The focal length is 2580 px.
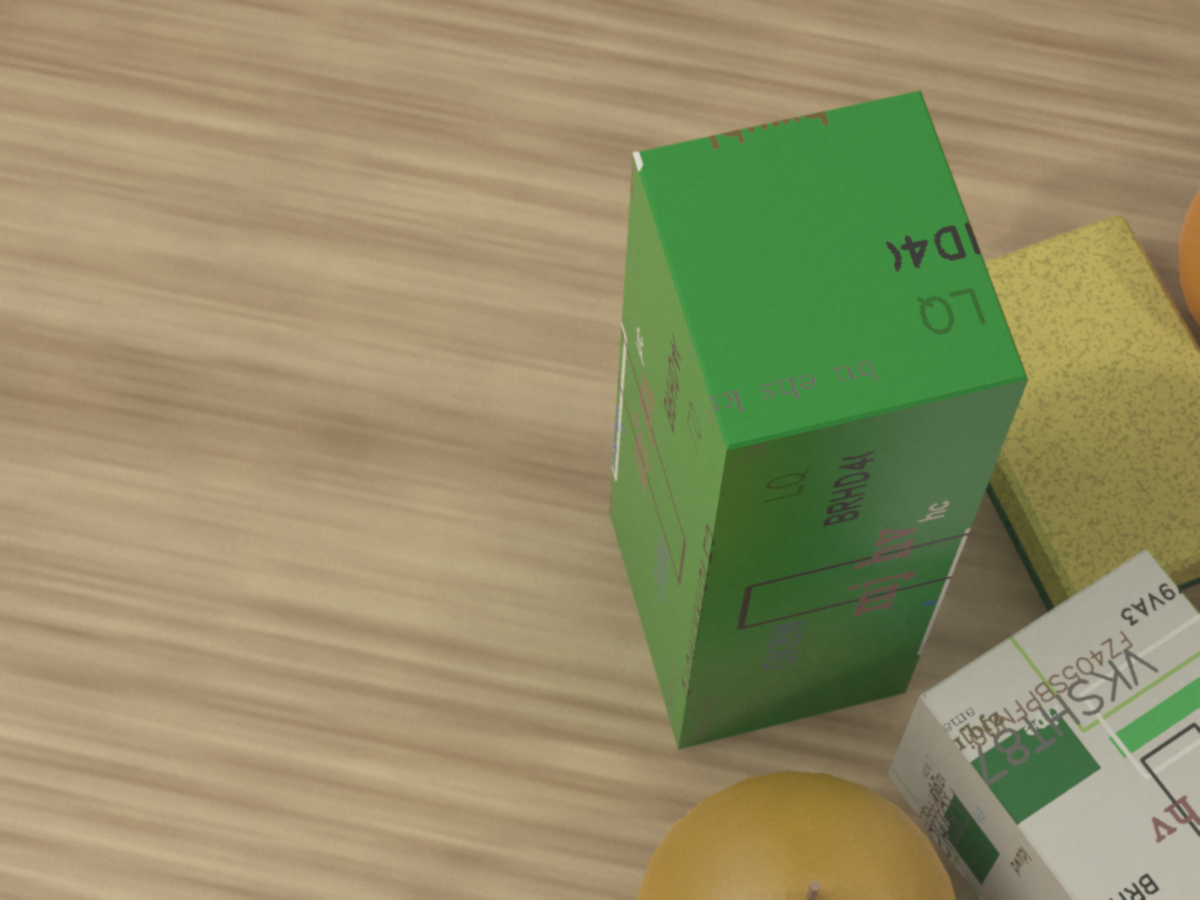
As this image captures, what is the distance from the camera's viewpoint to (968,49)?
822 millimetres

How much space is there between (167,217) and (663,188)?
0.881 feet

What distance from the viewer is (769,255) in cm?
55.9

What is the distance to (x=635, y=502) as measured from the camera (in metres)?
0.692

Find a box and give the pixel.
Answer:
(801, 410)

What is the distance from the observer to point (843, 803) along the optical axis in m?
0.646

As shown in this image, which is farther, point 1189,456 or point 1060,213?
point 1060,213

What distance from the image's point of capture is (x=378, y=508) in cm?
75.1

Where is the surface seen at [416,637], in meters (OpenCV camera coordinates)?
(-0.052, 0.053, 0.735)

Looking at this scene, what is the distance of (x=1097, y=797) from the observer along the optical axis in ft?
2.129

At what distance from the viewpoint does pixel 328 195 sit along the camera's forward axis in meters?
0.795

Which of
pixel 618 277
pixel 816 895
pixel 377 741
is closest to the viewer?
pixel 816 895

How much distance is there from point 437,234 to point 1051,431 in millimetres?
195

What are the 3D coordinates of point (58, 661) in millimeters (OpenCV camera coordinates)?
(-153, 60, 729)

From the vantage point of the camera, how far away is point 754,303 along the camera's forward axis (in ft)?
1.816

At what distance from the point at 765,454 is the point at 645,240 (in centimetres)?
6.3

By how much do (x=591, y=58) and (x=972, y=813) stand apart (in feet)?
0.920

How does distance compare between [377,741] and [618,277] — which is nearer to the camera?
[377,741]
